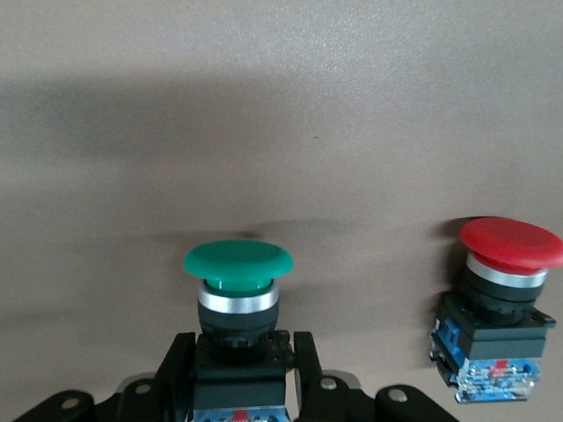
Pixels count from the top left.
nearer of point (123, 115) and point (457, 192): point (123, 115)
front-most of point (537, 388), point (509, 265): point (509, 265)
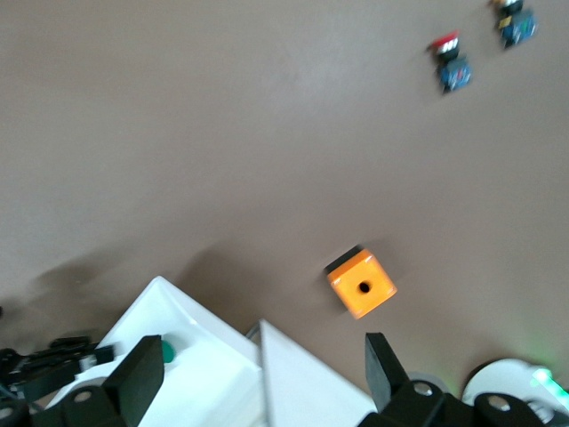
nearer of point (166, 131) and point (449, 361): point (166, 131)
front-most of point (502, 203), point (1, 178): point (1, 178)
